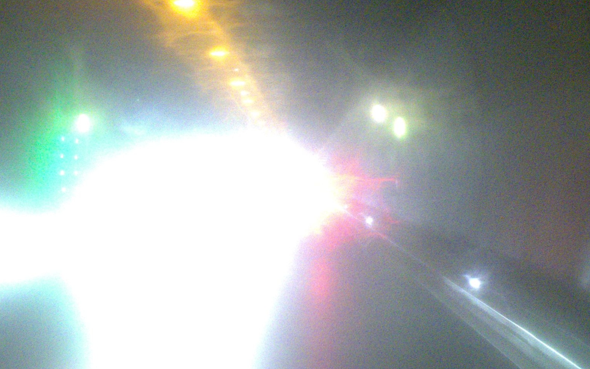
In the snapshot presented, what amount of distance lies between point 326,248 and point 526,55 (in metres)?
6.95

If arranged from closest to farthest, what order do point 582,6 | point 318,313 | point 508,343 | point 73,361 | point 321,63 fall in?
point 73,361, point 508,343, point 582,6, point 318,313, point 321,63

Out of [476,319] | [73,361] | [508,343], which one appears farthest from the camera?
[476,319]

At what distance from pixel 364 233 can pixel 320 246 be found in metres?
0.92

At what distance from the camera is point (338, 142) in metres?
25.9

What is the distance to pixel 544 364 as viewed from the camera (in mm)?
10459

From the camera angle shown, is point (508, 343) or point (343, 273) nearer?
point (508, 343)

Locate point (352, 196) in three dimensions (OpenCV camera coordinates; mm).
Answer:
(1134, 228, 25941)

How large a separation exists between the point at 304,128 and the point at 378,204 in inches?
81.9

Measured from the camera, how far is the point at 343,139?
25948 mm

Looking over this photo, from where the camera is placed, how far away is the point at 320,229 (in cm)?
2603

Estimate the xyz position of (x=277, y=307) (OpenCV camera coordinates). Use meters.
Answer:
(-0.34, 2.40, 25.96)

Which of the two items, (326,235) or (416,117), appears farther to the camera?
(416,117)

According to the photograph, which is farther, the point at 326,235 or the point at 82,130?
the point at 82,130

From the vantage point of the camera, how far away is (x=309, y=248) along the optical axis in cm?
2599

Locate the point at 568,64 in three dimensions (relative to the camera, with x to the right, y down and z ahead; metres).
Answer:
(3.62, -1.57, 17.46)

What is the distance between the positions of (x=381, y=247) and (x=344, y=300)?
1268mm

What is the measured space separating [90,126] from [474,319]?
91.9 ft

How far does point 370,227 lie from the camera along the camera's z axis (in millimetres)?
25940

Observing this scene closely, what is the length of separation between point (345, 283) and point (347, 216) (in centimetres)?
131

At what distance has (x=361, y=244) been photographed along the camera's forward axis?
25.9m

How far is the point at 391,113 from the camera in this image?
156 feet

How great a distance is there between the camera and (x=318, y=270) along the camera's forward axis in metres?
26.0
